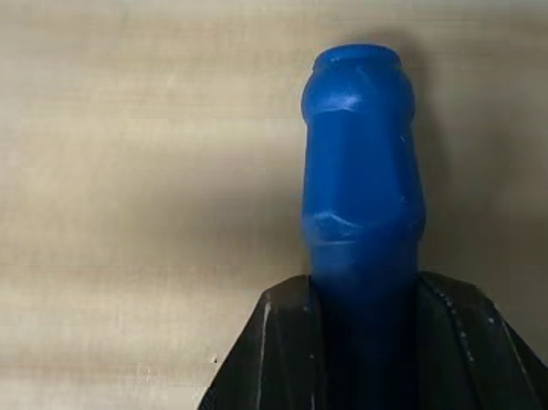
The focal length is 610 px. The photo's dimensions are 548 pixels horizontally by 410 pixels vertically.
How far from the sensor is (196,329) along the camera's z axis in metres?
0.110

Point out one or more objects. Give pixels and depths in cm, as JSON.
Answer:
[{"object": "small blue-handled screwdriver", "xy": [359, 212], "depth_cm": 8.8}]

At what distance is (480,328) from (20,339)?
0.272 ft

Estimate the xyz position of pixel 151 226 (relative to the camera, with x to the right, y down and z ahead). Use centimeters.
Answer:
(-2.3, 0.4, 11.4)

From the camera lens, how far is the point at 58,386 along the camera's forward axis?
0.363ft

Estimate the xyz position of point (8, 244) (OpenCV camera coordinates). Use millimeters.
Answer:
(-50, 8, 116)

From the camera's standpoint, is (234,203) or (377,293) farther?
(234,203)

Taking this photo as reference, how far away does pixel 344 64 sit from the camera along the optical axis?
96mm

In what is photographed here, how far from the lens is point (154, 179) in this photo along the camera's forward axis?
4.54 inches

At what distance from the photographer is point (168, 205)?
0.375ft

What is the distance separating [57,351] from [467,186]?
8.1 centimetres

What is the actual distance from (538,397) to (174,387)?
0.065 m

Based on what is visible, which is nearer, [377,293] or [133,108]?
[377,293]

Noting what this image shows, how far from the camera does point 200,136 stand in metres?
0.116

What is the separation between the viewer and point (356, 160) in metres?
0.091

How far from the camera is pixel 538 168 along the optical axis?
0.108 meters

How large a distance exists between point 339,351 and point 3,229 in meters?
0.068

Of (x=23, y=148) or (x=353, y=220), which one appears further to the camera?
(x=23, y=148)
